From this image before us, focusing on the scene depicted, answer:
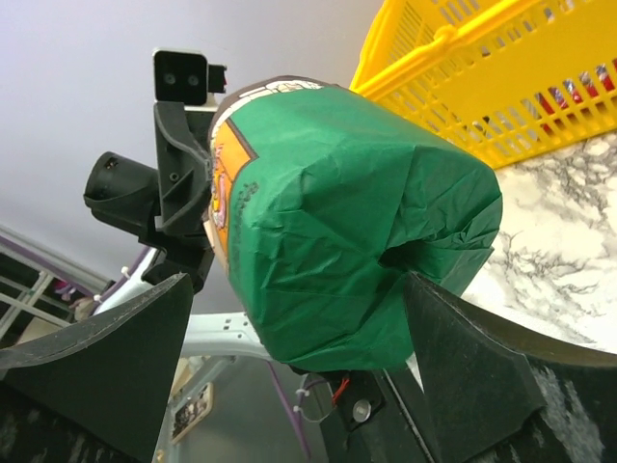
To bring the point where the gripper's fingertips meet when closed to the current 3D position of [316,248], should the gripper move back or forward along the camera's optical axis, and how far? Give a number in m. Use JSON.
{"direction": "back", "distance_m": 0.031}

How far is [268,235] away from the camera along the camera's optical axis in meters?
0.114

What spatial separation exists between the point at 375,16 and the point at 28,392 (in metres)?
0.731

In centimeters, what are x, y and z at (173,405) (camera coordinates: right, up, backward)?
(-34.2, -42.6, -93.0)

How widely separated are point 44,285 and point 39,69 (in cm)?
214.3

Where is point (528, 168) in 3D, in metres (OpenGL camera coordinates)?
(0.304, 0.091, -0.524)

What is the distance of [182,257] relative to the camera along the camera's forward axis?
39.0 centimetres

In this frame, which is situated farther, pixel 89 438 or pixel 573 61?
pixel 573 61

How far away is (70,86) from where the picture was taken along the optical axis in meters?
0.586

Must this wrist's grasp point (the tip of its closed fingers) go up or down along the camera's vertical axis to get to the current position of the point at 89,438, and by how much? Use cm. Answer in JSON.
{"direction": "down", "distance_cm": 2.5}

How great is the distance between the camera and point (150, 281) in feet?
1.334

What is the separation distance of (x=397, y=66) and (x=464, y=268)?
35.5cm

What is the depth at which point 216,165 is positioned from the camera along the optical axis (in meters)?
0.161

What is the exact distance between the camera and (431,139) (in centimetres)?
12.6

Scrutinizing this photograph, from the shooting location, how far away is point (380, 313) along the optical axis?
0.141 meters

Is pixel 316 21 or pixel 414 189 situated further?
pixel 316 21

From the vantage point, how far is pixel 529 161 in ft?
1.735

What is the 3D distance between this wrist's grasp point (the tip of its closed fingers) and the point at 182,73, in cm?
23.3

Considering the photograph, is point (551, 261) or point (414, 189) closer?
point (414, 189)

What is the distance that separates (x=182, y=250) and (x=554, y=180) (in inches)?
18.21

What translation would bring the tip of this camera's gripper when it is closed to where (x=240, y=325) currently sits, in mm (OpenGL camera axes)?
(-92, -108, -374)

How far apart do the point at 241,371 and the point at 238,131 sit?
739 mm

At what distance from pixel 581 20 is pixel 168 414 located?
41.02 inches

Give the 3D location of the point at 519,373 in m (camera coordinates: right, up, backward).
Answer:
(0.037, -0.025, -0.067)

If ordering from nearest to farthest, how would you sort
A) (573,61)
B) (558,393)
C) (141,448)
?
(558,393), (141,448), (573,61)

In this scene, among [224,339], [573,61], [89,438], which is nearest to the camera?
[89,438]

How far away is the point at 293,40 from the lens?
638 millimetres
